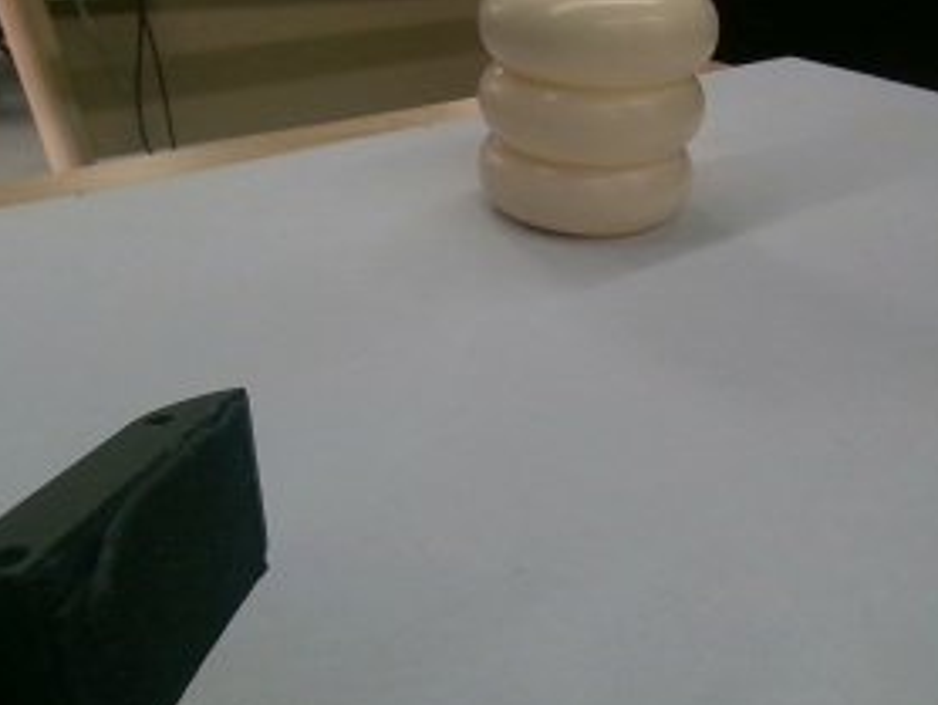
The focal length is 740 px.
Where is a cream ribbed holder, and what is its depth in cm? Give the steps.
Pixel: (588, 89)
Edge pixels: (484, 116), (700, 116)
Apparent span = 700 − 484 = 216 px
Actual span ≈ 9.4 cm
Depth = focal length × actual span ÷ apparent span = 740 × 9.4 ÷ 216 = 32.2 cm
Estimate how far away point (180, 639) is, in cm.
7.4
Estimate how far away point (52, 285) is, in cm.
28.3
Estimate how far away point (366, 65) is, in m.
1.525
